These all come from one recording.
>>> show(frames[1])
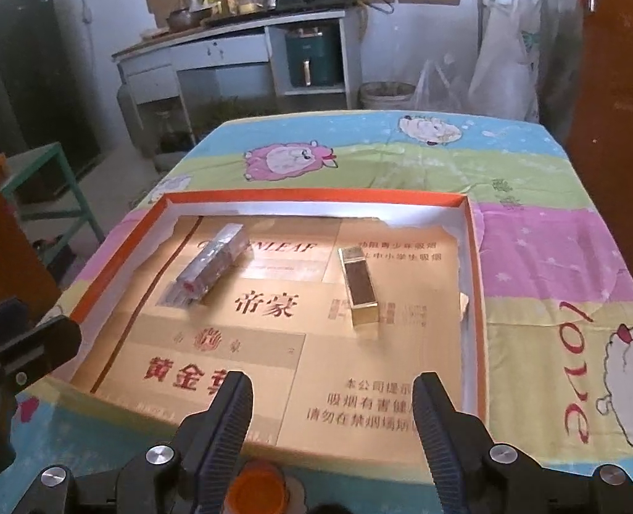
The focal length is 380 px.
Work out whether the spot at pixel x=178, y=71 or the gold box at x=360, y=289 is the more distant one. the spot at pixel x=178, y=71
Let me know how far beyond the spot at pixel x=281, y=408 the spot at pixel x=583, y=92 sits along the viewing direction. ~49.8 centimetres
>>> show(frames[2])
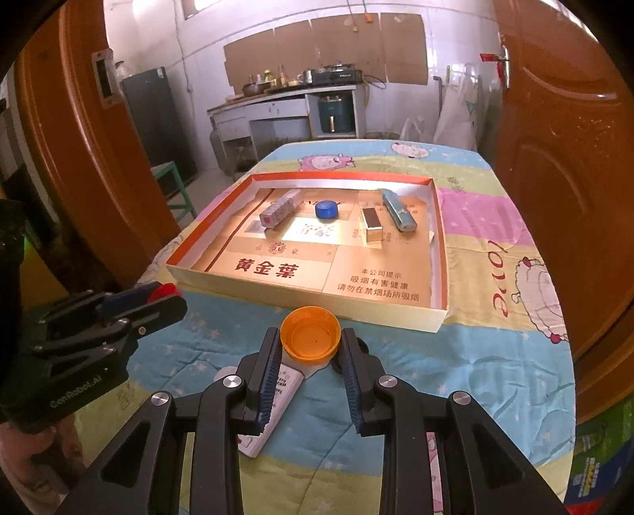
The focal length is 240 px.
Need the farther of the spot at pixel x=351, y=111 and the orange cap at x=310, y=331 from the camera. the spot at pixel x=351, y=111
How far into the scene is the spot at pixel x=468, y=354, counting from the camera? ~16.2 centimetres
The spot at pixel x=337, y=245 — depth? ~27.4 centimetres
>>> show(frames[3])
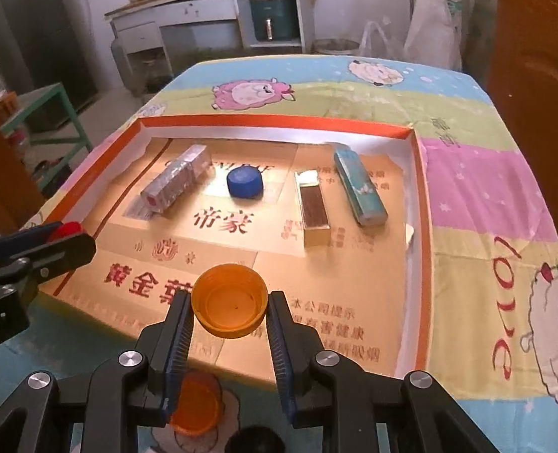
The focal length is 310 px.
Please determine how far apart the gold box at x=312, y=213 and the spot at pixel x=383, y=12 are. ~188.1 centimetres
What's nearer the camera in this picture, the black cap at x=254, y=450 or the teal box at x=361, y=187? the black cap
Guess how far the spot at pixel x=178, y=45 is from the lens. ~161.7 centimetres
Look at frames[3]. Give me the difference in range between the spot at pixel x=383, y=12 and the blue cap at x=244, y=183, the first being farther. ~120.9 centimetres
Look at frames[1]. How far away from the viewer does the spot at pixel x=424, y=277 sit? ~27.6 centimetres
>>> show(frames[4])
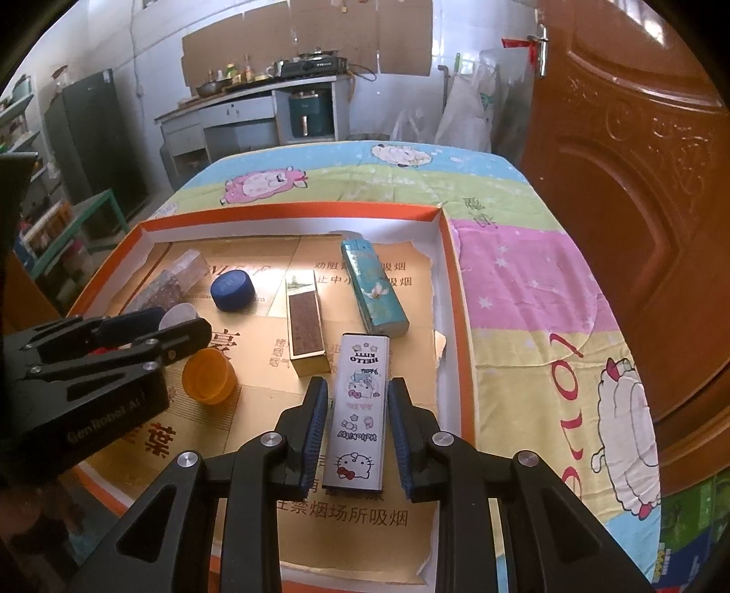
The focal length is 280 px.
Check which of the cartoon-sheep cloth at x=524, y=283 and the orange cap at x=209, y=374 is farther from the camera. the cartoon-sheep cloth
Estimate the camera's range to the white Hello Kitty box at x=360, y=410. ~11.9 centimetres
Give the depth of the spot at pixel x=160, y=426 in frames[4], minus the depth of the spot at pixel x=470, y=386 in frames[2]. -2.1 centimetres
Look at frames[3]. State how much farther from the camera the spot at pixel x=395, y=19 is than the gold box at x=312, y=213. ~124.9 centimetres
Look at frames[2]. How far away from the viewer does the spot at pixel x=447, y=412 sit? ~6.4 centimetres
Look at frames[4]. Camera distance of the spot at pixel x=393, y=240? ~20.9 centimetres
